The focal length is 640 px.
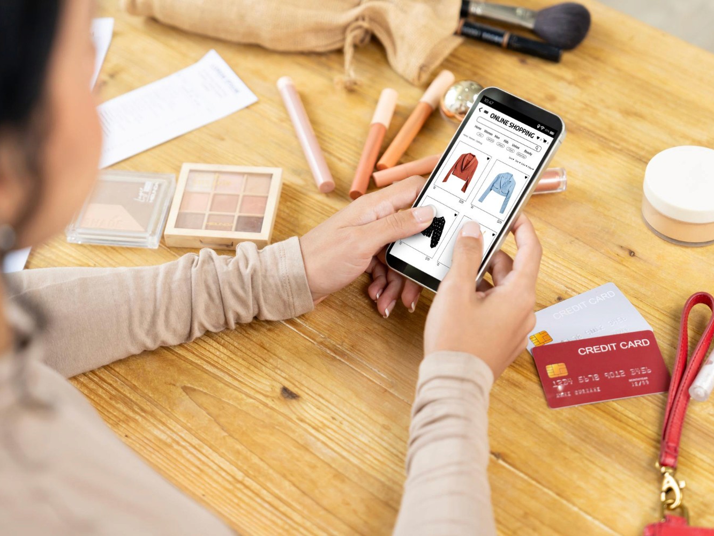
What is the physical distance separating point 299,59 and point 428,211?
0.41 m

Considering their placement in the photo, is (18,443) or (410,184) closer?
(18,443)

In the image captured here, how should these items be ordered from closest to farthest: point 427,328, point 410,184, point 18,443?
1. point 18,443
2. point 427,328
3. point 410,184

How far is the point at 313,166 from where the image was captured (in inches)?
31.0

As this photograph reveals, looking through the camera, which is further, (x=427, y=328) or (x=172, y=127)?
(x=172, y=127)

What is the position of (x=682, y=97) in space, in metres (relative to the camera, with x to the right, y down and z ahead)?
(0.42, -0.22, 0.84)

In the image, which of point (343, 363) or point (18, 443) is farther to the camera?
point (343, 363)

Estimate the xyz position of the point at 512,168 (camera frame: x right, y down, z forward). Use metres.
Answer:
(0.16, -0.10, 0.66)

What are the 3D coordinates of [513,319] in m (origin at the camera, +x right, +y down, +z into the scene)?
(0.14, 0.05, 0.57)

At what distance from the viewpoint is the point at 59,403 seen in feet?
1.30

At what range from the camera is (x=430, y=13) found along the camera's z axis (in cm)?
88

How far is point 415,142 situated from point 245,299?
328mm

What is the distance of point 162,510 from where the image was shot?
399mm

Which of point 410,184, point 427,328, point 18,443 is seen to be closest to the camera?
point 18,443

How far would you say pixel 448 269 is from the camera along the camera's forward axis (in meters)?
0.64

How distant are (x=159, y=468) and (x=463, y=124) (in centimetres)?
45

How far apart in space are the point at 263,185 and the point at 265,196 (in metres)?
0.02

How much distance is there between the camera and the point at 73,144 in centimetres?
37

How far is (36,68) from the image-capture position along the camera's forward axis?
307mm

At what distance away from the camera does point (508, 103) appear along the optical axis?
2.22 feet

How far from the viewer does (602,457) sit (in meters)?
0.57

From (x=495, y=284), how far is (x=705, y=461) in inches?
9.6

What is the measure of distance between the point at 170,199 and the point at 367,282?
0.27m
